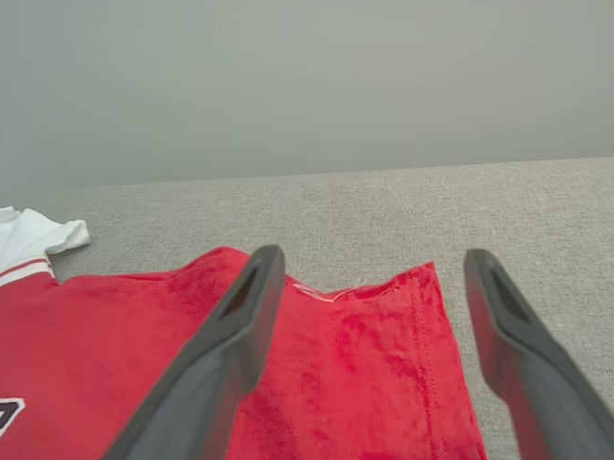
Q: Please tell me the depth of the point at (x=399, y=416) as seen from the camera. Give it in cm. Answer in a sentence.
A: The point at (x=399, y=416) is at a depth of 19.8 centimetres.
Q: Please tell me the depth of the point at (x=507, y=217) as seen from the camera. Give it in cm. Answer in a sentence.
A: The point at (x=507, y=217) is at a depth of 31.5 centimetres.
Q: Please tell me the depth of the point at (x=174, y=457) as seen from the camera. Give it in cm. Answer in a sentence.
A: The point at (x=174, y=457) is at a depth of 6.4 centimetres.
Q: Please tell me the depth of the point at (x=542, y=272) as seen from the camera. Give it in cm. Answer in a sentence.
A: The point at (x=542, y=272) is at a depth of 26.0 centimetres.
Q: Please tell me the depth of the point at (x=432, y=198) as seen from the camera. Give it in cm. Answer in a sentence.
A: The point at (x=432, y=198) is at a depth of 35.3 centimetres.
Q: Please tell me the depth of the point at (x=262, y=285) as seen from the camera. Give it in cm. Answer in a sentence.
A: The point at (x=262, y=285) is at a depth of 9.5 centimetres.
Q: Estimate the distance between the camera and the point at (x=612, y=395). Give it in cm. Answer in a sentence.
A: As far as I can tell, the point at (x=612, y=395) is 19.1 centimetres from the camera.
